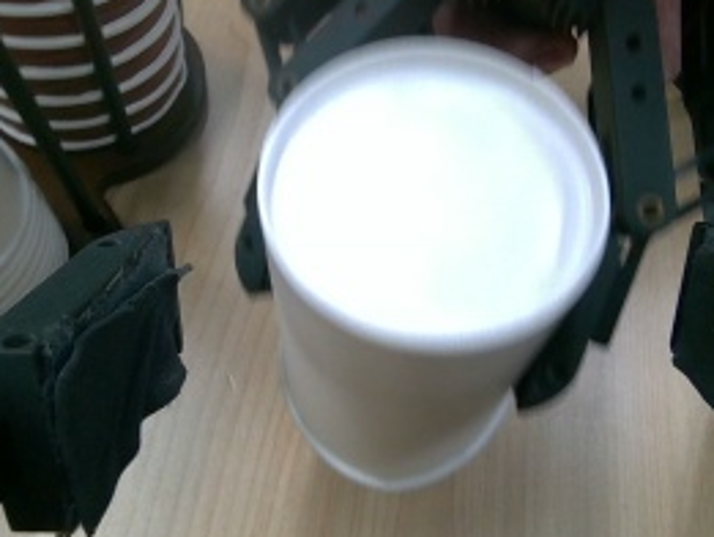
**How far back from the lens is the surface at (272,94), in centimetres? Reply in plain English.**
The camera sees the surface at (272,94) at a depth of 13.9 cm.

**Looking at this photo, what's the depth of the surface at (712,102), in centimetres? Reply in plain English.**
The camera depth at the surface at (712,102) is 11.8 cm.

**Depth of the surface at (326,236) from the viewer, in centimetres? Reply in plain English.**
From the lens, the surface at (326,236) is about 10.0 cm away.

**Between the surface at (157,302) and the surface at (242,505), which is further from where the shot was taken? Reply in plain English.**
Seen from the camera, of the surface at (242,505) and the surface at (157,302) the further one is the surface at (242,505).

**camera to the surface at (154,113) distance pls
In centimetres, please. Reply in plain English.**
The range from the camera to the surface at (154,113) is 25.3 cm.

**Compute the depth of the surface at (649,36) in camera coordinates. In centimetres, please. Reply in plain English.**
Judging by eye, the surface at (649,36) is 11.8 cm from the camera.

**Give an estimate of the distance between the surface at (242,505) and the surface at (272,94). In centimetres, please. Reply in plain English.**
Measured point to point, the surface at (242,505) and the surface at (272,94) are 14.8 cm apart.

